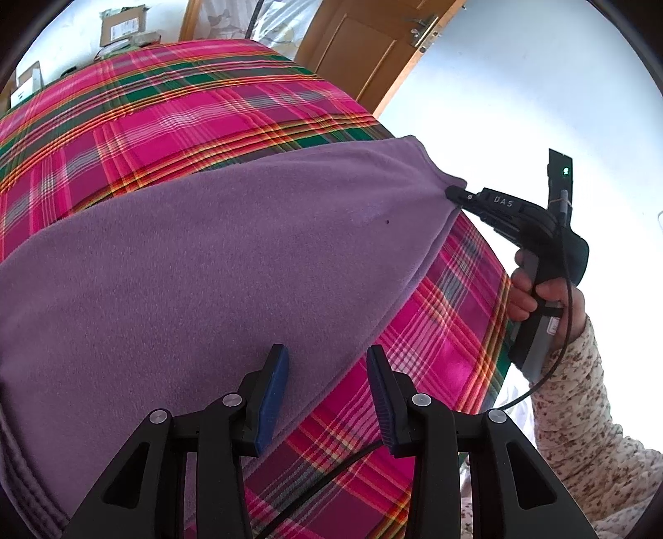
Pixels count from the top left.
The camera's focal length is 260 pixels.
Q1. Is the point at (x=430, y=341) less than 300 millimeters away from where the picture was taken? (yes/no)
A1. yes

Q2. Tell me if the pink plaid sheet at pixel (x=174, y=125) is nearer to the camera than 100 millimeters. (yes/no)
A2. no

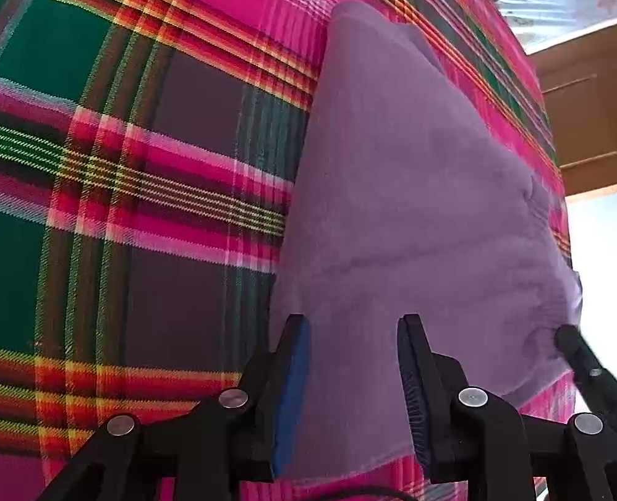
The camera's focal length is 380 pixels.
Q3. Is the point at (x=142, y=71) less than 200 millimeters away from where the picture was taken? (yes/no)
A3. yes

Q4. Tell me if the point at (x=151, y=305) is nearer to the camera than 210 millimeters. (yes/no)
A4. yes

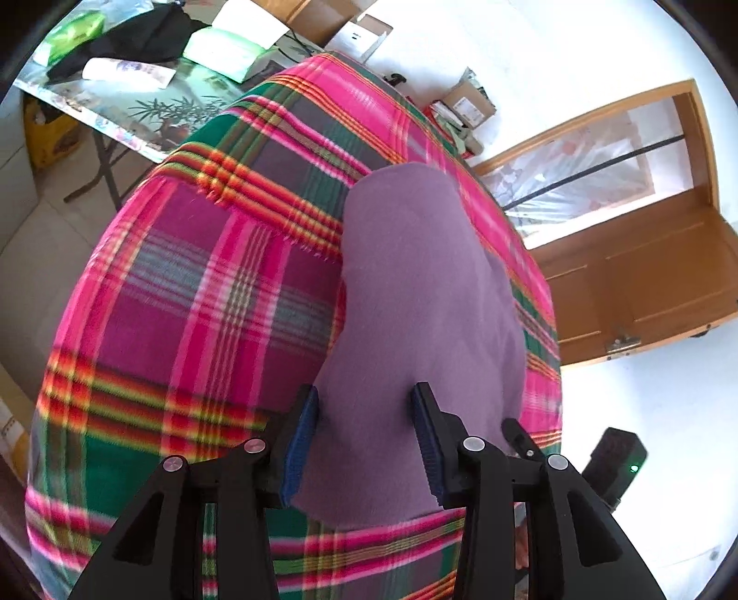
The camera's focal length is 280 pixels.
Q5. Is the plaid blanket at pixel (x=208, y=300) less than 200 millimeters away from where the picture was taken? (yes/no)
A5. yes

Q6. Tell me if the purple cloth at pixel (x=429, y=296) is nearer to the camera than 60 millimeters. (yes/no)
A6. no

